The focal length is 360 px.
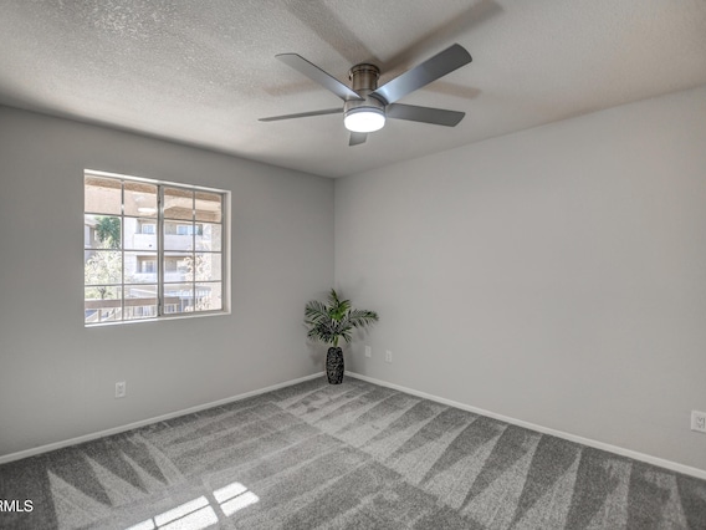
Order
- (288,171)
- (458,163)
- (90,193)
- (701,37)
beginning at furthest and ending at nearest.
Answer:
(288,171), (458,163), (90,193), (701,37)

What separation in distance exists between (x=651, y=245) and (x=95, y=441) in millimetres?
4372

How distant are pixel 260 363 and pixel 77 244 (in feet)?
6.71

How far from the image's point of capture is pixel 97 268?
2.89 meters

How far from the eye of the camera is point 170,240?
133 inches

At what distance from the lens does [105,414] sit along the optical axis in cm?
283

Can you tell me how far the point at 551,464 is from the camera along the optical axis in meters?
2.49

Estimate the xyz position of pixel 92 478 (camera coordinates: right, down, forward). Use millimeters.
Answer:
(-1689, 1381, 2259)

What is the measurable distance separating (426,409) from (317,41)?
10.2ft

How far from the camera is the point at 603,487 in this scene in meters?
2.26

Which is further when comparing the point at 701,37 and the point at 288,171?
the point at 288,171

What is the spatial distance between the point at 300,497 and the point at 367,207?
308cm

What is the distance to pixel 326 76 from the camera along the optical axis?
5.62 ft

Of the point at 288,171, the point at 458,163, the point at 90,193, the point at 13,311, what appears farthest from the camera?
the point at 288,171

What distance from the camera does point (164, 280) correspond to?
3.32 metres

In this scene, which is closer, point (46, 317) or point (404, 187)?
point (46, 317)

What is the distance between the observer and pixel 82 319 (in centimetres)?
274

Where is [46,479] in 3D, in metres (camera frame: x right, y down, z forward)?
(-1.97, 1.38, 2.23)

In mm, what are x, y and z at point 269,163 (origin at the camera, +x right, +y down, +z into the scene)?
(-942, -1134, 3959)

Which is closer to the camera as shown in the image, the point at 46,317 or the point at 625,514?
the point at 625,514

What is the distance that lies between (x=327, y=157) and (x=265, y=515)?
3.10 meters

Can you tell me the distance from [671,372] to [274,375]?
3.45 meters

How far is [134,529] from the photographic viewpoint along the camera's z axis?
1.84 m
